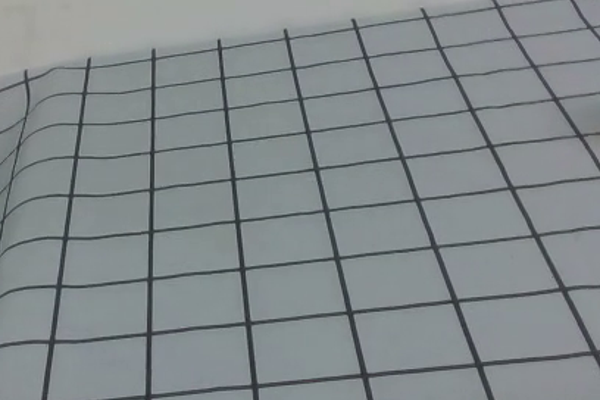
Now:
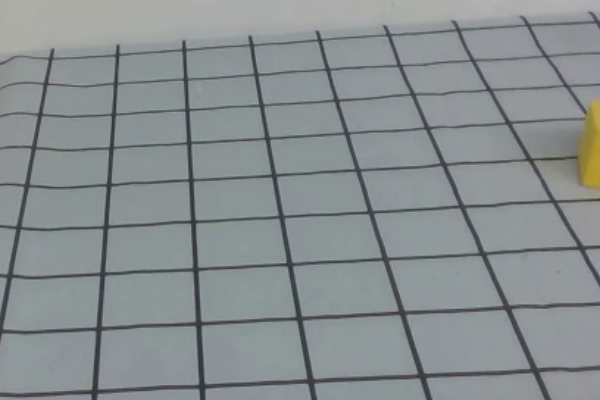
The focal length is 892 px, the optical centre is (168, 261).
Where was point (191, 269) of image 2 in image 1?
[238, 269]
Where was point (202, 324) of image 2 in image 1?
[251, 323]
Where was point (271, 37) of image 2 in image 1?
[306, 29]
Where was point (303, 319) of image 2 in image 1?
[354, 313]
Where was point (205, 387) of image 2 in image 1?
[257, 387]
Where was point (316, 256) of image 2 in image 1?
[364, 248]
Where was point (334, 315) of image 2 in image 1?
[385, 307]
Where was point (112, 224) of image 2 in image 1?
[157, 228]
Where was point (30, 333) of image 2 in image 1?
[81, 341]
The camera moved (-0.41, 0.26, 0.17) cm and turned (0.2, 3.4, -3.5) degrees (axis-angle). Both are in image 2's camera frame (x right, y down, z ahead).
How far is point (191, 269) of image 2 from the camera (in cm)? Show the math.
Same point in image 1: (238, 269)
Lens distortion: small
Without the rotation = (238, 269) rotated by (-0.2, -3.4, 3.5) degrees = (184, 275)
Parallax in x = 184 - 191 = -7 px, too small to triangulate
Depth ≈ 47.7 cm
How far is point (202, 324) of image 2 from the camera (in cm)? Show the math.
Same point in image 1: (251, 323)
Lens distortion: small
Without the rotation = (251, 323) rotated by (-0.2, -3.4, 3.5) degrees = (194, 329)
Parallax in x = 194 - 202 = -8 px, too small to triangulate
Depth ≈ 44.3 cm
